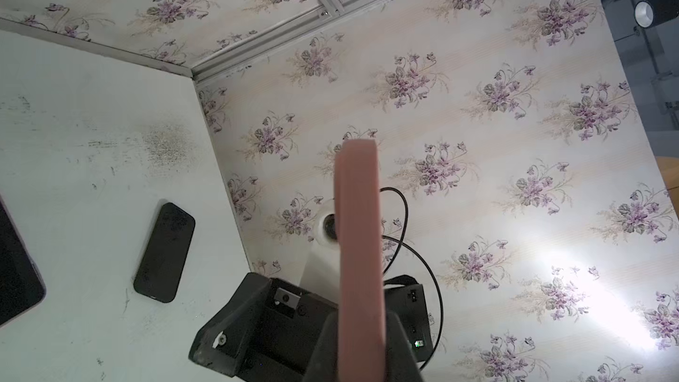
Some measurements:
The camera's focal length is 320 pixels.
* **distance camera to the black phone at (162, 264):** 53.4 centimetres
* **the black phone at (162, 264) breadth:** 6.7 centimetres
